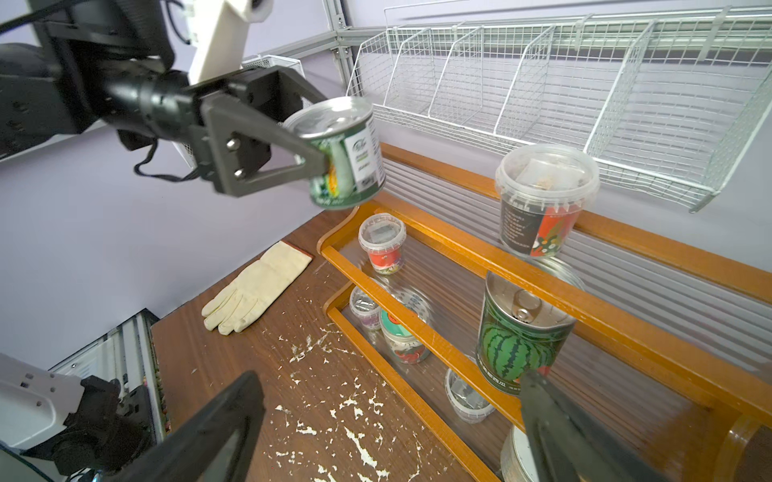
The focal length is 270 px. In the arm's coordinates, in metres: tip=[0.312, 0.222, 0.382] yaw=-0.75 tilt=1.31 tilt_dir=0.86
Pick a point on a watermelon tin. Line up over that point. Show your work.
Watermelon tin: at (513, 351)
Where the gripper would land: below the picture
Gap right in the picture ≈ 0.086 m
Gap up in the picture ≈ 0.075 m
Picture right, in the arm's axes = (cos(yaw), sin(yaw)) = (cos(-0.75), sin(-0.75)) = (0.732, -0.682)
Picture up, in the arm's axes = (-sin(yaw), cos(yaw)) = (0.682, 0.732)
Move = gap right × picture right + gap up × picture up = 0.086 × (0.732, -0.682) + 0.075 × (0.682, 0.732) = (0.114, -0.004) m
Goal = tip + move = (0.312, 0.222) + (0.114, -0.004) = (0.426, 0.218) m
Length of the move = √(0.114² + (-0.004)²) = 0.114 m
Lined up already (within 0.02 m)? 0.114 ≥ 0.02, so no
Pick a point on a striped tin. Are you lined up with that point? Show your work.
Striped tin: at (351, 162)
Where the gripper would land: below the picture
Gap right in the picture ≈ -0.028 m
Gap up in the picture ≈ 0.145 m
Picture right, in the arm's axes = (cos(yaw), sin(yaw)) = (cos(-0.75), sin(-0.75)) = (0.732, -0.682)
Picture up, in the arm's axes = (-sin(yaw), cos(yaw)) = (0.682, 0.732)
Move = gap right × picture right + gap up × picture up = -0.028 × (0.732, -0.682) + 0.145 × (0.682, 0.732) = (0.078, 0.125) m
Goal = tip + move = (0.312, 0.222) + (0.078, 0.125) = (0.390, 0.347) m
Length of the move = √(0.078² + 0.125²) = 0.147 m
Lined up (within 0.02 m)? 0.147 ≥ 0.02, so no
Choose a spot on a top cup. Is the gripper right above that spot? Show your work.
Top cup: at (543, 200)
Where the gripper would land: below the picture
Gap right in the picture ≈ 0.103 m
Gap up in the picture ≈ 0.117 m
Picture right, in the arm's axes = (cos(yaw), sin(yaw)) = (cos(-0.75), sin(-0.75)) = (0.732, -0.682)
Picture up, in the arm's axes = (-sin(yaw), cos(yaw)) = (0.682, 0.732)
Move = gap right × picture right + gap up × picture up = 0.103 × (0.732, -0.682) + 0.117 × (0.682, 0.732) = (0.155, 0.015) m
Goal = tip + move = (0.312, 0.222) + (0.155, 0.015) = (0.467, 0.237) m
Length of the move = √(0.155² + 0.015²) = 0.156 m
Lined up (within 0.02 m)? 0.156 ≥ 0.02, so no
